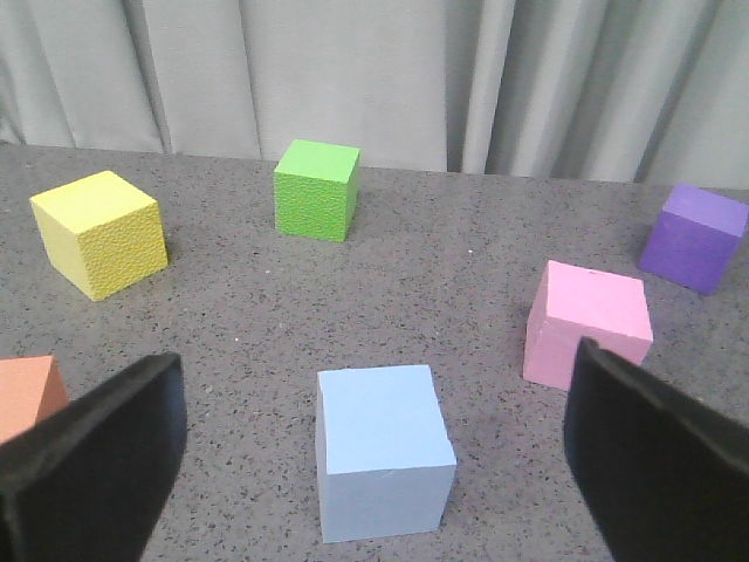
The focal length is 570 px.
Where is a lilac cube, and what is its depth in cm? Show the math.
Location: (698, 233)
Endpoints: (676, 282), (713, 194)
Apparent size = sqrt((713 - 676)^2 + (282 - 194)^2) = 95 px
Physical size ≈ 8.1 cm
Distance = focal length * physical size / apparent size = 570 * 8.1 / 95 = 48.6 cm
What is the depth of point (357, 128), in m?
0.582
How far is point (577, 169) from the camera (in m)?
0.654
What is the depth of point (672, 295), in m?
0.472
